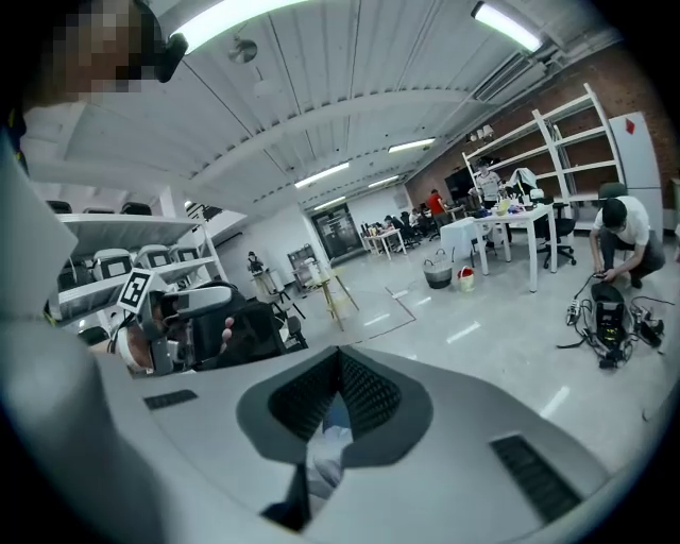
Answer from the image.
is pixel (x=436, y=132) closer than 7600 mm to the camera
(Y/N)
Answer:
Y
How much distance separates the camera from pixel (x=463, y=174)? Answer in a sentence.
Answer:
Pixel (x=463, y=174) lies at roughly 332.4 cm from the camera.
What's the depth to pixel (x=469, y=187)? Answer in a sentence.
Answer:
Pixel (x=469, y=187) sits 338.2 cm from the camera.
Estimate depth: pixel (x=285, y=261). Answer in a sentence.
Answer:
Measured from the camera, pixel (x=285, y=261) is 461.3 cm away.
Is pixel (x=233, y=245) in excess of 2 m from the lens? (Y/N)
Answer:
Y
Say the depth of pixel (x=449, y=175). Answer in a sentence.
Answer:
Along the camera's viewing axis, pixel (x=449, y=175) is 381.7 cm out.
